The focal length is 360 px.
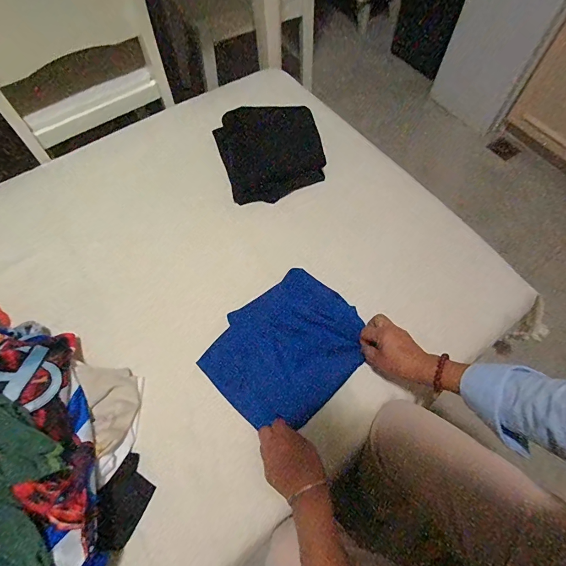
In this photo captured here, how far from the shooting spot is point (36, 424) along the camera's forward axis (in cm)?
44.6

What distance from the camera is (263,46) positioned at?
106.4 centimetres

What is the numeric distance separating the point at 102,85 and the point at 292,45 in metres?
0.66

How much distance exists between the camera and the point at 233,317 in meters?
0.63

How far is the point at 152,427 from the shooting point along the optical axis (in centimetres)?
57.6

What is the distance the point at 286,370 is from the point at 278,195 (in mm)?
407

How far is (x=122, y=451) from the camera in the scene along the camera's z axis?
535mm

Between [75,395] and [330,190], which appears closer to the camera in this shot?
[75,395]

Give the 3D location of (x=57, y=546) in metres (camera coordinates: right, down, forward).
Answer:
(-0.259, 0.302, 0.412)

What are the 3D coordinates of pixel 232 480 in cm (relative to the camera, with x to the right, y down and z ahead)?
(-8.2, 32.2, 58.5)

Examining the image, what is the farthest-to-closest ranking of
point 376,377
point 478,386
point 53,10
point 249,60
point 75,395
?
point 249,60, point 53,10, point 376,377, point 75,395, point 478,386

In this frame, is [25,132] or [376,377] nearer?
[376,377]

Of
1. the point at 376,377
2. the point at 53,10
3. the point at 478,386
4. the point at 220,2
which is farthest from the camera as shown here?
the point at 220,2

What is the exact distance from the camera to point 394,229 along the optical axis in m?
0.84

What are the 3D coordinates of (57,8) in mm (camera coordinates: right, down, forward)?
(-473, -576, 755)

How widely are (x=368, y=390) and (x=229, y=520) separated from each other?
0.979ft

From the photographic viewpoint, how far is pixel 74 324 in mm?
661

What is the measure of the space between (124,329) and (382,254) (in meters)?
0.59

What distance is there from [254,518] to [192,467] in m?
0.13

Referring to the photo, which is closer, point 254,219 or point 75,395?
point 75,395

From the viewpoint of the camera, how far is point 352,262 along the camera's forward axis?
0.88 meters

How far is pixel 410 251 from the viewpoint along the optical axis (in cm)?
85.5

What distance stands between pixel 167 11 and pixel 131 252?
2.615 feet
